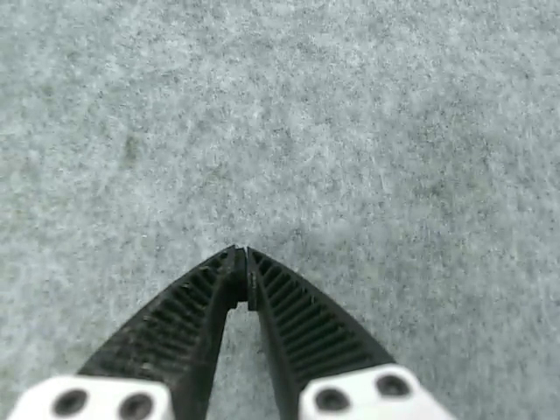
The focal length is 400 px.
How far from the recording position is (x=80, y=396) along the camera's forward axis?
75mm

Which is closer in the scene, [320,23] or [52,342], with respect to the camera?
[52,342]

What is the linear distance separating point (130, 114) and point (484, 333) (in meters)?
0.158

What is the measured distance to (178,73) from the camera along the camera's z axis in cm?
16.4

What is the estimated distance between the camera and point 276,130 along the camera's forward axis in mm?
161

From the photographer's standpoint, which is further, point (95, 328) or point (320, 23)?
point (320, 23)

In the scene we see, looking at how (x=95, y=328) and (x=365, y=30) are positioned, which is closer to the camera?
(x=95, y=328)

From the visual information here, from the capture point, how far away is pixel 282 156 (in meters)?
0.158

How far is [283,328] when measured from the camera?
0.318 feet

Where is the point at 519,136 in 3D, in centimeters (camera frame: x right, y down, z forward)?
(10.2, -2.9, 16.6)

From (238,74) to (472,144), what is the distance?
10.1 centimetres

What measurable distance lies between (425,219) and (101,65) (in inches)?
5.68

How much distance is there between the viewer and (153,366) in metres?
0.083

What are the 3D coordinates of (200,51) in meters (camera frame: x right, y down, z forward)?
(-0.031, -0.064, 0.167)

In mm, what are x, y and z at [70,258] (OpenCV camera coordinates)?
(-74, 19, 144)

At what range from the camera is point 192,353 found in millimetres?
89

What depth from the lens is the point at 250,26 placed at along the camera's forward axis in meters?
0.172

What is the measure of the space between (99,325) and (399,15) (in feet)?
0.577

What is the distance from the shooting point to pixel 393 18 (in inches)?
6.96

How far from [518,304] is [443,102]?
0.085 meters

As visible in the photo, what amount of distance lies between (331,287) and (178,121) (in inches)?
3.47
